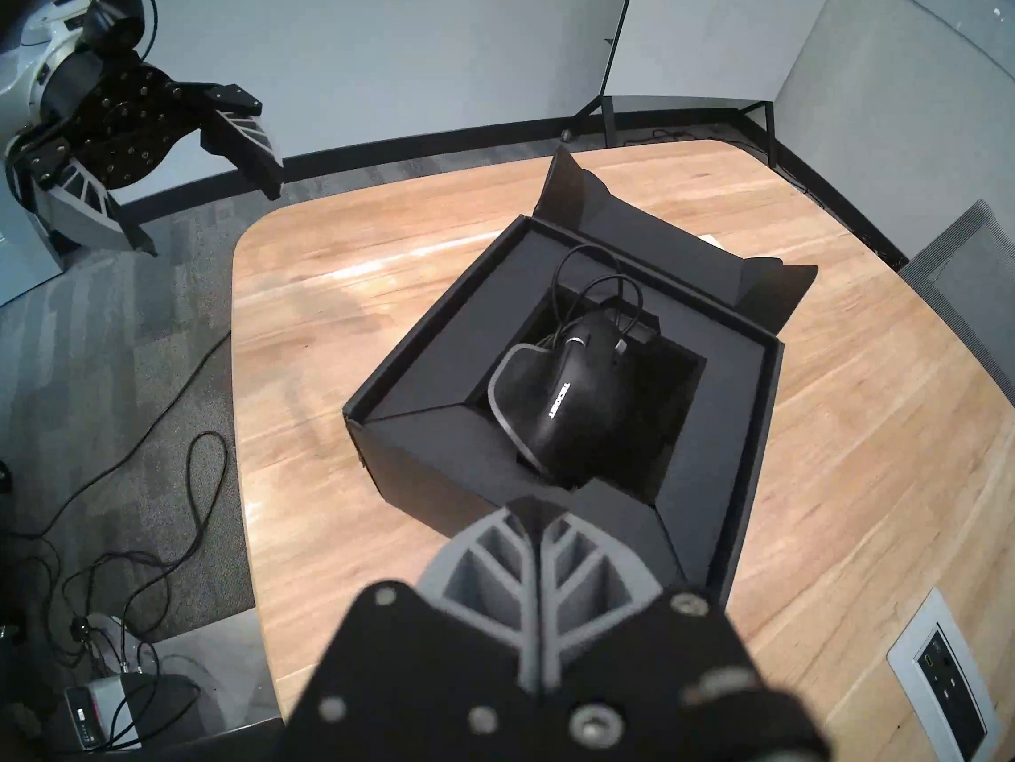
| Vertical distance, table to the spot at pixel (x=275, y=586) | 0.0 centimeters |
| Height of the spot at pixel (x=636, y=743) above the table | 30.7 centimeters |
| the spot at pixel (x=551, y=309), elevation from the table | 14.6 centimeters |
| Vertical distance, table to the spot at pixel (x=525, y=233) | 14.9 centimeters |
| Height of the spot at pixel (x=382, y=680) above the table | 29.5 centimeters |
